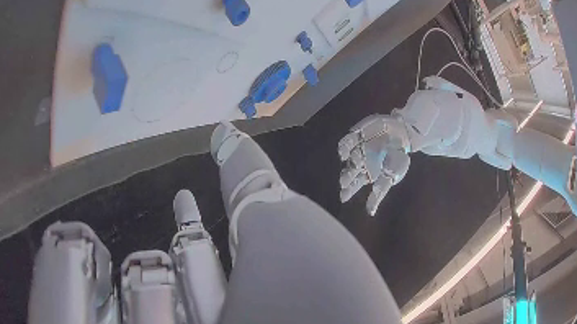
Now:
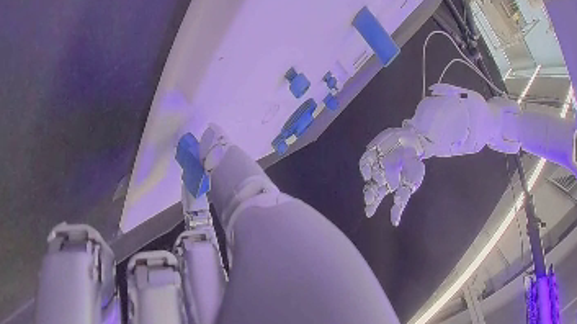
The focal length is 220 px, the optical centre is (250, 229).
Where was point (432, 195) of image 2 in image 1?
[415, 198]
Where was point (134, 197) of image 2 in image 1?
[60, 125]
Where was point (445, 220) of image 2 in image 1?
[427, 228]
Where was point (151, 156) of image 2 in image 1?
[69, 76]
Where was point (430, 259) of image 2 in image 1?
[408, 264]
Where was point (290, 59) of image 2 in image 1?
out of view
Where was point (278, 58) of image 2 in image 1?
out of view
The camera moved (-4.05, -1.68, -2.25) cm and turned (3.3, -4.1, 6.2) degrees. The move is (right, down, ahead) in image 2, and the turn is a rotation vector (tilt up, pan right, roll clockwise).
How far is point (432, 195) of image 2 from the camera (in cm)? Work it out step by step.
Same point in image 1: (415, 198)
Lens distortion: too large to triangulate
Depth ≈ 87.6 cm
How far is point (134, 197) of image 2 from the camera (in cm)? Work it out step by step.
Same point in image 1: (60, 125)
Lens distortion: too large to triangulate
Depth ≈ 13.8 cm
